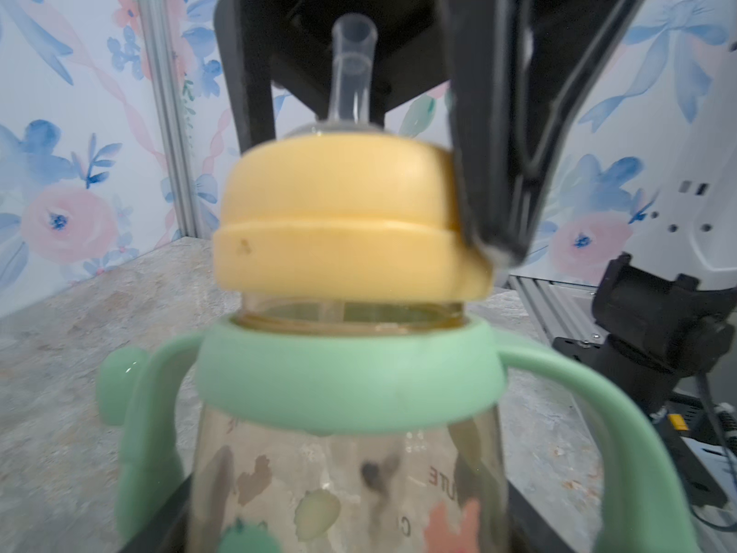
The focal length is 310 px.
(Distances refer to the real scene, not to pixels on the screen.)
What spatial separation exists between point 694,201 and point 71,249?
782 millimetres

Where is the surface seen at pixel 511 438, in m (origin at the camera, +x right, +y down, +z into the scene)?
(0.130, 0.140, 0.293)

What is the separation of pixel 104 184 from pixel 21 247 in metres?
0.163

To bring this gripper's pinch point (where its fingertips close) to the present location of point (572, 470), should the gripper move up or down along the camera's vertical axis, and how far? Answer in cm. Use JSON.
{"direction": "down", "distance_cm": 10.2}

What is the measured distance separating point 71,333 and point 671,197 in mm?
645

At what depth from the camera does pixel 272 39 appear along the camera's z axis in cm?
9.0

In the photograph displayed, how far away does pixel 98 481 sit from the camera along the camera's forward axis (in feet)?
0.733

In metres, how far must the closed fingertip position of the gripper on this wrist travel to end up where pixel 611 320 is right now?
0.327

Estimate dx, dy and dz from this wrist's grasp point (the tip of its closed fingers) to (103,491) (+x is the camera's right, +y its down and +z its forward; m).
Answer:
(-0.195, 0.101, 0.124)

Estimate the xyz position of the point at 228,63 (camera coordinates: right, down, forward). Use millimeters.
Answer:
(-41, -59, 89)

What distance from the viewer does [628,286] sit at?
0.987ft

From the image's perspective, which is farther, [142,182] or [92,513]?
[142,182]

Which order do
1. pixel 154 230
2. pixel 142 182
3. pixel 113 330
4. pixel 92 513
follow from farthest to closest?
1. pixel 154 230
2. pixel 142 182
3. pixel 113 330
4. pixel 92 513

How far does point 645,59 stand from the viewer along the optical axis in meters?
0.465

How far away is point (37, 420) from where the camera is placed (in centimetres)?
26.0

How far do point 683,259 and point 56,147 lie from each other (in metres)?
0.778

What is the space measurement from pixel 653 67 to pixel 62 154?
0.887 m

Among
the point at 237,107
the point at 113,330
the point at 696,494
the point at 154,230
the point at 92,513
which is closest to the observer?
the point at 237,107

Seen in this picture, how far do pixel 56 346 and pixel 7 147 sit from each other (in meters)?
0.278

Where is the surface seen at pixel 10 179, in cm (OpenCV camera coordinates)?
(-50.0, -12.7, 39.8)

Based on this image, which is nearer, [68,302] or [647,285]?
[647,285]

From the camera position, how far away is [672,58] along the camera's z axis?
0.462 m

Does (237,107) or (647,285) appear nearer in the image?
(237,107)

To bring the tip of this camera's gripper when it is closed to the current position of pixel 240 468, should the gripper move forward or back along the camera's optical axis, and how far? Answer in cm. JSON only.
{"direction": "back", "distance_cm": 4.8}

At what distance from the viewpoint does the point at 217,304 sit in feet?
1.468

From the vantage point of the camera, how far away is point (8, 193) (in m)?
0.398

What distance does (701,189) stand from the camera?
0.838 feet
